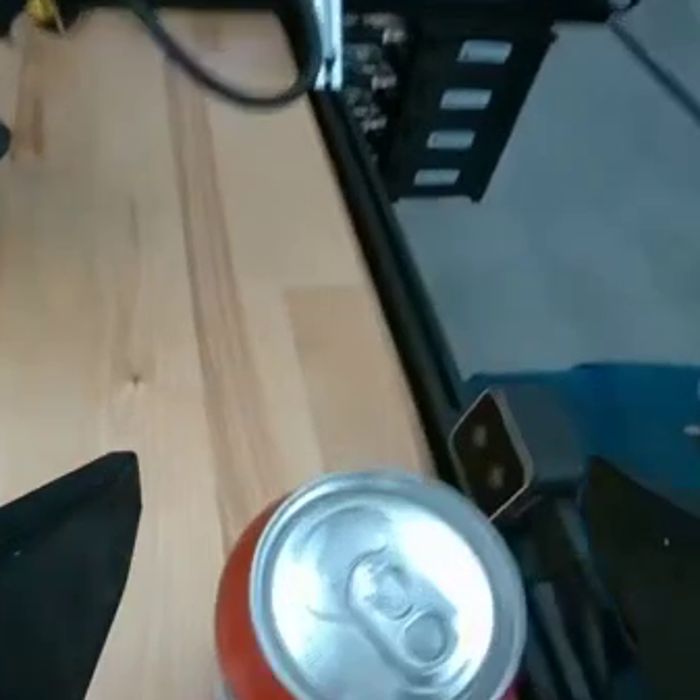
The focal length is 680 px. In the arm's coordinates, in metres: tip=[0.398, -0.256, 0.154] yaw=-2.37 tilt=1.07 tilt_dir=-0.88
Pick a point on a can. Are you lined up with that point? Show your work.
Can: pixel (370, 599)
Spot straight below the gripper: (309, 570)
Gap right in the picture ≈ 0.012 m
Gap up in the picture ≈ -0.005 m
Picture right, in the arm's axes = (cos(yaw), sin(yaw)) = (cos(-2.37), sin(-2.37)) = (-0.717, -0.697)
Picture up, in the arm's axes = (-sin(yaw), cos(yaw)) = (0.697, -0.717)
Move = gap right × picture right + gap up × picture up = 0.012 × (-0.717, -0.697) + (-0.005) × (0.697, -0.717) = (-0.012, -0.005) m
Goal = tip + move = (0.398, -0.256) + (-0.012, -0.005) = (0.386, -0.261) m
Length of the move = √((-0.012)² + (-0.005)²) = 0.013 m
Lined up (within 0.02 m)? 0.013 < 0.02, so yes
